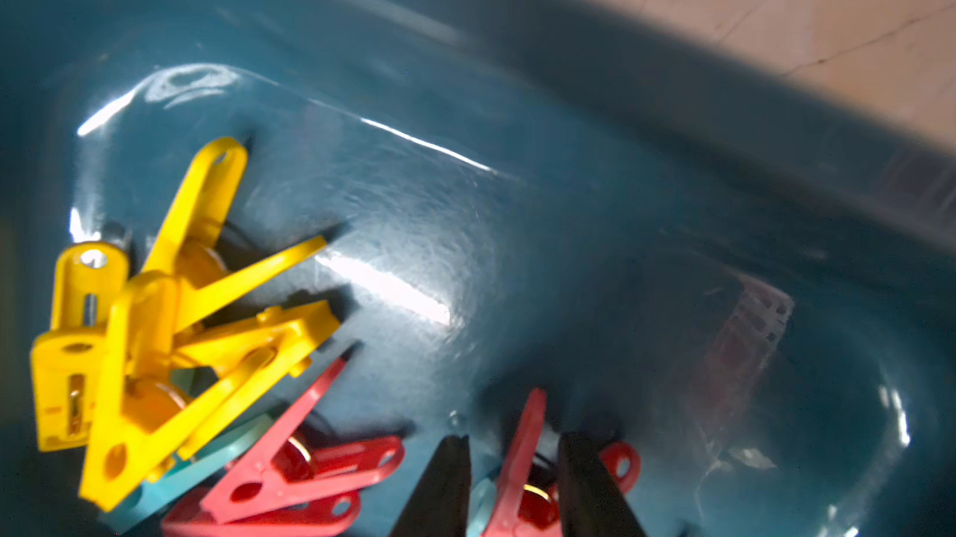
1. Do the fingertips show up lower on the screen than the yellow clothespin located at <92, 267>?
yes
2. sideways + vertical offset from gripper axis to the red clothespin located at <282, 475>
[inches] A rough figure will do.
2 left; 0 down
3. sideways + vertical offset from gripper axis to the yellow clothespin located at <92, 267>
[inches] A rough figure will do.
4 left; 2 up
